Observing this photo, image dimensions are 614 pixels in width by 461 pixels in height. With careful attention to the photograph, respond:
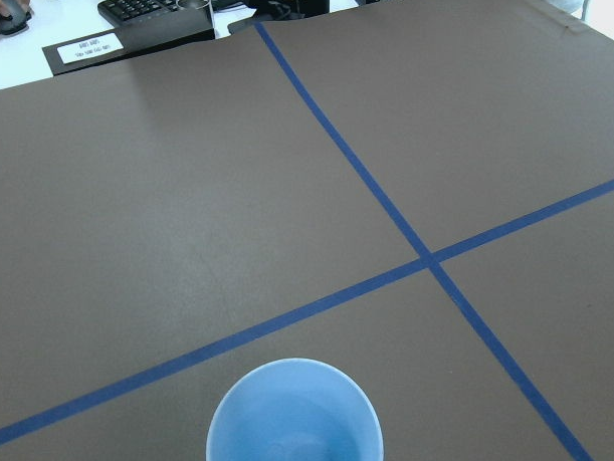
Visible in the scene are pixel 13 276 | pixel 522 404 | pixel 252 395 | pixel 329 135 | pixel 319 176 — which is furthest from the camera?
pixel 329 135

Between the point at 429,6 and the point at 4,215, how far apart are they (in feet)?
1.896

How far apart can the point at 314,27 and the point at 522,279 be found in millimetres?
422

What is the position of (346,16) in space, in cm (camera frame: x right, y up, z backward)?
(5.3, 28.9, -62.4)

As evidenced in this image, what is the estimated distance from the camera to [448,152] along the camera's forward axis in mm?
450

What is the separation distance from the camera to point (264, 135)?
1.537ft

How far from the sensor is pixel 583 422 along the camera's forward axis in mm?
289

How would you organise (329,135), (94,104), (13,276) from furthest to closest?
(94,104) > (329,135) > (13,276)

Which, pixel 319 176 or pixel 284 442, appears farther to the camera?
pixel 319 176

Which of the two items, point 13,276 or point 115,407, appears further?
point 13,276

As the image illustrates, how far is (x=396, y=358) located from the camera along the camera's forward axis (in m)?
0.317

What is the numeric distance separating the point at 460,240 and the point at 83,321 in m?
0.297

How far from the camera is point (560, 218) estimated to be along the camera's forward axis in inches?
15.58

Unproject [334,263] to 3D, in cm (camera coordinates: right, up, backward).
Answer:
(2.1, -2.6, -36.7)

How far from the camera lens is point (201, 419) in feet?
0.956

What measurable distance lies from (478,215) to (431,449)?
0.201 m

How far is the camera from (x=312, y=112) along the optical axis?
19.32 inches

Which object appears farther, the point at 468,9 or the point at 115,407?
the point at 468,9

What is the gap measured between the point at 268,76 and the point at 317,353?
342 mm

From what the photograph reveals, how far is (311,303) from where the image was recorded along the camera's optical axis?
344 millimetres

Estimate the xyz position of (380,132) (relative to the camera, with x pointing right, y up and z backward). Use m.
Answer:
(0.074, 0.100, -0.470)

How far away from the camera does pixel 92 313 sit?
339 millimetres

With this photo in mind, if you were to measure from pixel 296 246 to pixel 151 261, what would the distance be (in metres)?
0.117
